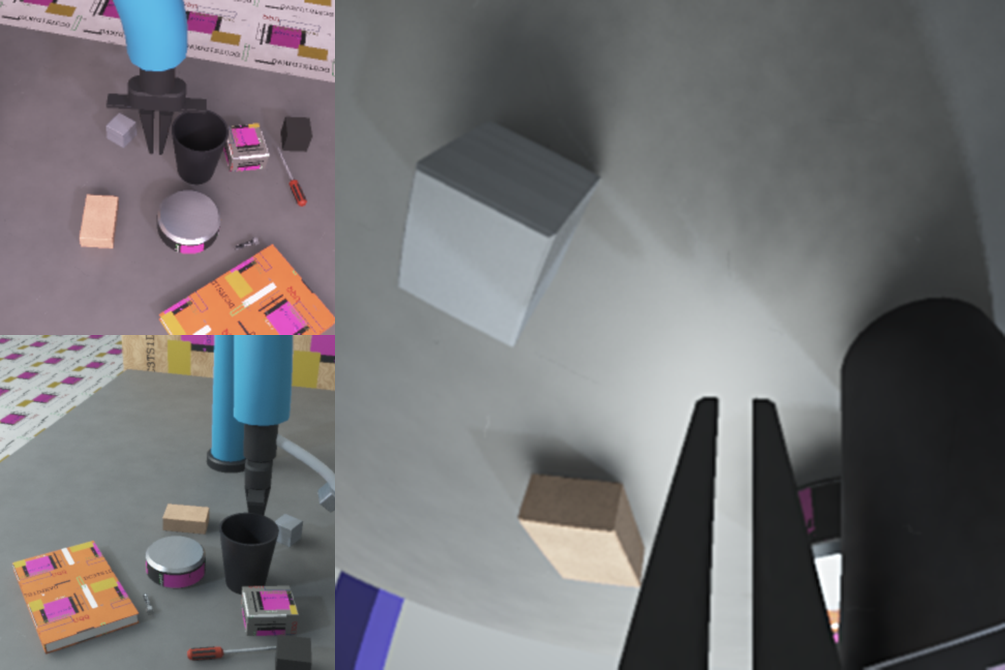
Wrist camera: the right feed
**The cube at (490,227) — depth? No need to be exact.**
81 millimeters.

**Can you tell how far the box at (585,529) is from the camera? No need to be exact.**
173 millimeters.

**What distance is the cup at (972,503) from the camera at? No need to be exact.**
60 millimeters.

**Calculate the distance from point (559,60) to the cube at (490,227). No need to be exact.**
43 millimeters.

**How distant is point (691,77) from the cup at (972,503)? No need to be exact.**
100 millimeters.

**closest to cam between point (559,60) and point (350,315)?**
Point (559,60).

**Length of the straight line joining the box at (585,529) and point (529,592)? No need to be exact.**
224 millimeters.

